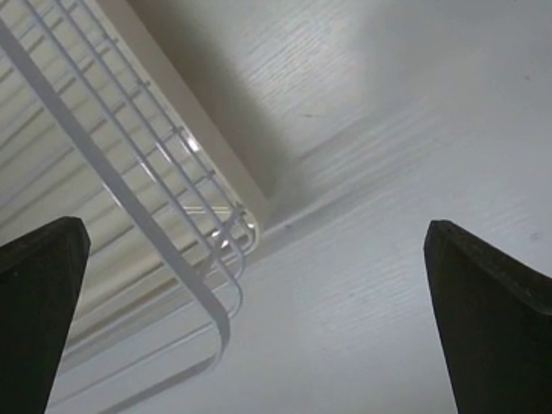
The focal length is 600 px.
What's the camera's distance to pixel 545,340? 8.6 cm
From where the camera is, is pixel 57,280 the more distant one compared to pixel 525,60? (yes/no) no
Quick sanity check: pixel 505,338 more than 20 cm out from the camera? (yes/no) no
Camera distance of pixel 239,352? 41.6 cm
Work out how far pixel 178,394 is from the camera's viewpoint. 44.6 cm
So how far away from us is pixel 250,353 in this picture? 41.4 cm
